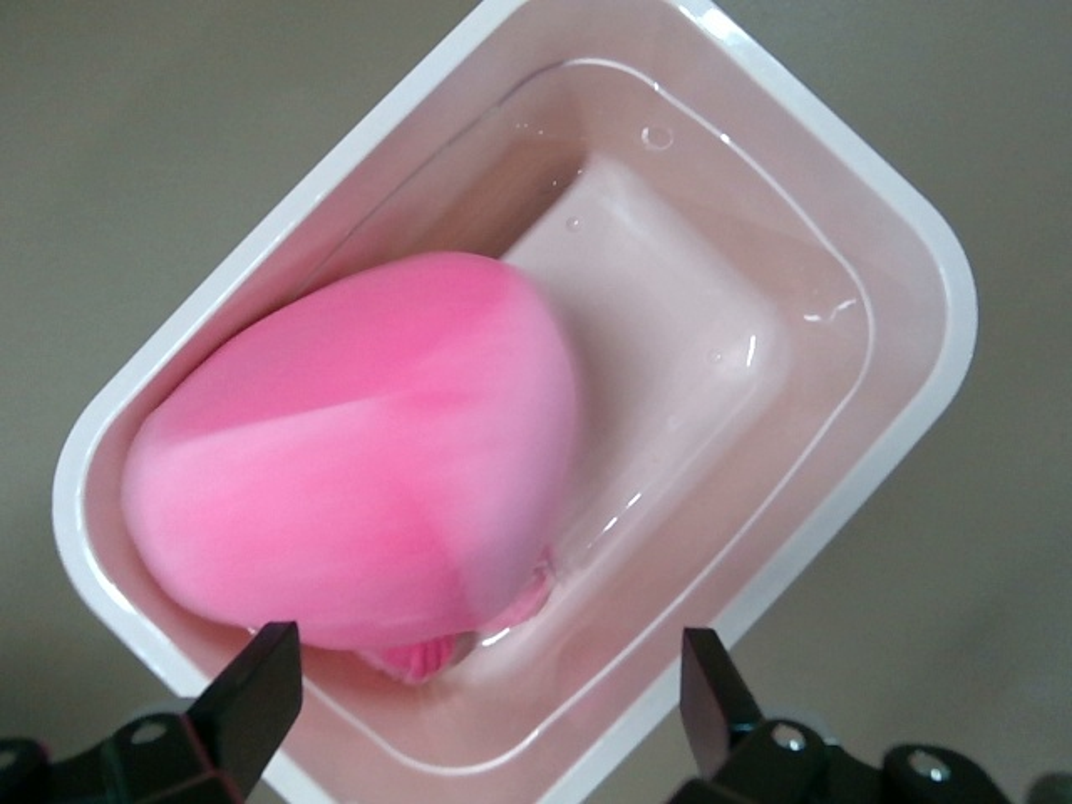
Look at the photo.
Relative to the tub near (940, 285), the toy near (352, 469) is on the left in the image.
The vertical direction in the picture that takes the toy near (352, 469) to the tub near (940, 285) is up.
